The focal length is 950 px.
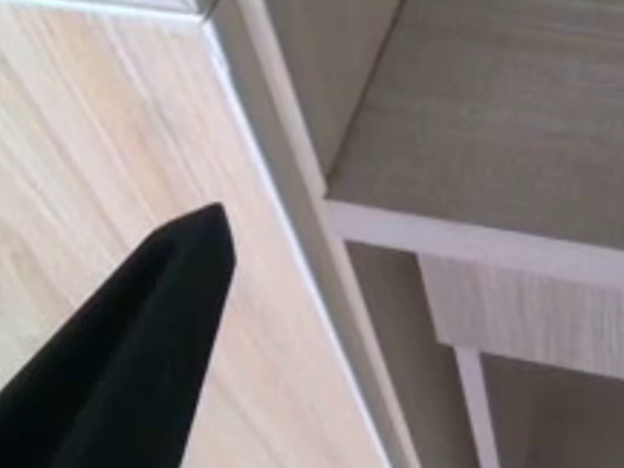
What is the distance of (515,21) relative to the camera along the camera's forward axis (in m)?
0.414

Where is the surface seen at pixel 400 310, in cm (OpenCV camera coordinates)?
(4.7, 4.1, 49.8)

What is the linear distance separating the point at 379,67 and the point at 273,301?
0.393ft

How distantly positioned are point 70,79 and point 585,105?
0.197m

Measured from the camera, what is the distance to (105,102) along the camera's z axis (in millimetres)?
357

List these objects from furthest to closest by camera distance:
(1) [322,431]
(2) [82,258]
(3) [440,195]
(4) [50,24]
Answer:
(1) [322,431], (2) [82,258], (3) [440,195], (4) [50,24]

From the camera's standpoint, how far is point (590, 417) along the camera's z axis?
0.914m

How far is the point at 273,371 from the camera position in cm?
52.5

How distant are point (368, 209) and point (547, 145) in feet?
0.252

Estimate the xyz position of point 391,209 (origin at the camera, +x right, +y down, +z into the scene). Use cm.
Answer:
(3.2, -0.9, 37.6)

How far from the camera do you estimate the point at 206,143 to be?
357mm

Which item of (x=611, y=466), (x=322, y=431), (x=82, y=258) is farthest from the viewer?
(x=611, y=466)

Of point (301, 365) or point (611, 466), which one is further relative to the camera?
point (611, 466)

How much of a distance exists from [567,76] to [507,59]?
28 mm

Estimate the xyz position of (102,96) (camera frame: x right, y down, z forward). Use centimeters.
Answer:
(-7.1, -4.8, 35.5)

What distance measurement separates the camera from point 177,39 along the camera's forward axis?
314 mm

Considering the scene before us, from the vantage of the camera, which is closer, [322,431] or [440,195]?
[440,195]

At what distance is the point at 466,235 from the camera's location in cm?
37.1

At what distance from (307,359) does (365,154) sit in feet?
0.473

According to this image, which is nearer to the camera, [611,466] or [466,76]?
[466,76]

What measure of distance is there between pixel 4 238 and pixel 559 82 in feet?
0.887

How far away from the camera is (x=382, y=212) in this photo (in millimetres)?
378

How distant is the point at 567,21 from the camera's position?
40.9 cm
